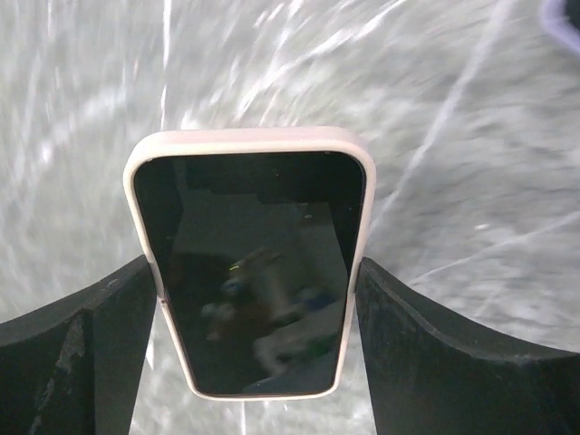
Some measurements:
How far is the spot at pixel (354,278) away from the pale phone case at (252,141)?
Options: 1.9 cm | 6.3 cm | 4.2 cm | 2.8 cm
6.3 cm
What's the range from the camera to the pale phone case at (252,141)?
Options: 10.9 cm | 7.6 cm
10.9 cm
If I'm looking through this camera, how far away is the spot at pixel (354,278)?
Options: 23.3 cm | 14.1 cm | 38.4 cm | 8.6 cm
14.1 cm
